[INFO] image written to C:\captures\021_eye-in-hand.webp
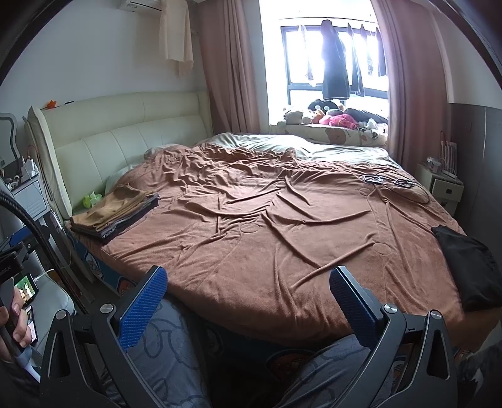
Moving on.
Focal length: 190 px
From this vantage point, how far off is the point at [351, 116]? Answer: Roughly 1.43 metres
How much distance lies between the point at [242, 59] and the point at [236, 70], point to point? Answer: Roughly 0.13 metres
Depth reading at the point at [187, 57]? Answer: Roughly 1.35 metres
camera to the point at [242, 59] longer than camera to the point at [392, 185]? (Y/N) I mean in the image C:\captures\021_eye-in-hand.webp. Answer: Y
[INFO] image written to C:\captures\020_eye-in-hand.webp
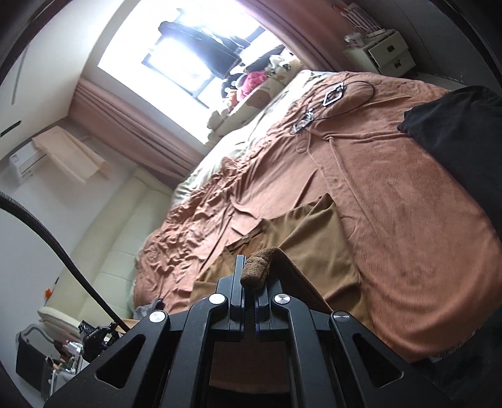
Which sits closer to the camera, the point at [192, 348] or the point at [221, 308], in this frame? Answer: The point at [192, 348]
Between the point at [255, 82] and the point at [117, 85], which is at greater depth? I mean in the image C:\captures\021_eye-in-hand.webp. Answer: The point at [255, 82]
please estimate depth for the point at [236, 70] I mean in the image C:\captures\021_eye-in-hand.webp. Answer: Roughly 1.60 metres
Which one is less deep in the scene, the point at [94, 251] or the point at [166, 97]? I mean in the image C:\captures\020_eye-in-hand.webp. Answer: The point at [94, 251]
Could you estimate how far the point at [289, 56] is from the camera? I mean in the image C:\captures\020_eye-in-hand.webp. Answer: Roughly 1.31 metres
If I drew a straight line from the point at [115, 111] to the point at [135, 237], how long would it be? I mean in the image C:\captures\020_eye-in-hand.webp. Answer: Roughly 1.18 metres
